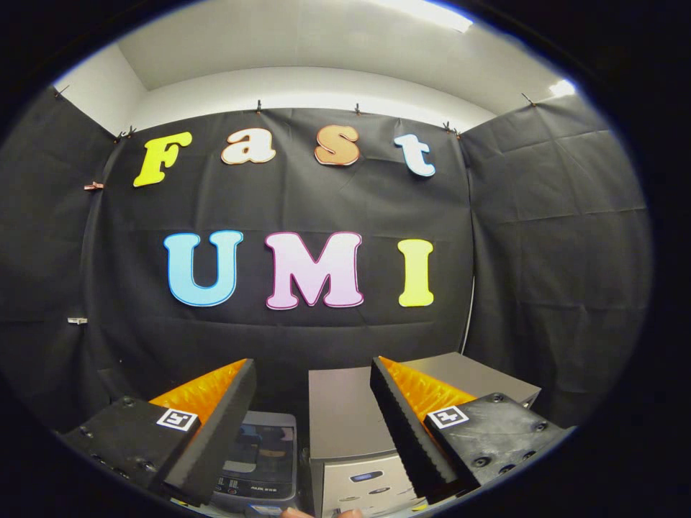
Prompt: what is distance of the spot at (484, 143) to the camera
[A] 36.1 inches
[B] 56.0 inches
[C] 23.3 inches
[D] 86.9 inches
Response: A

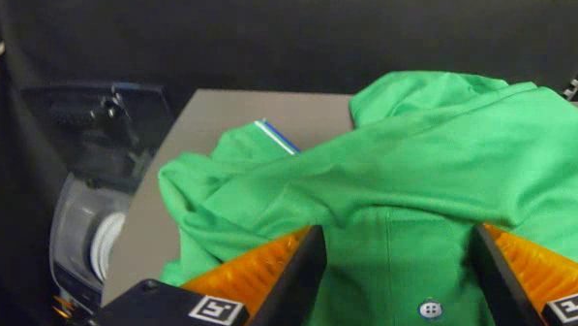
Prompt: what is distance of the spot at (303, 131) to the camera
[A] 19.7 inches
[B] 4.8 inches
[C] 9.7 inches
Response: C

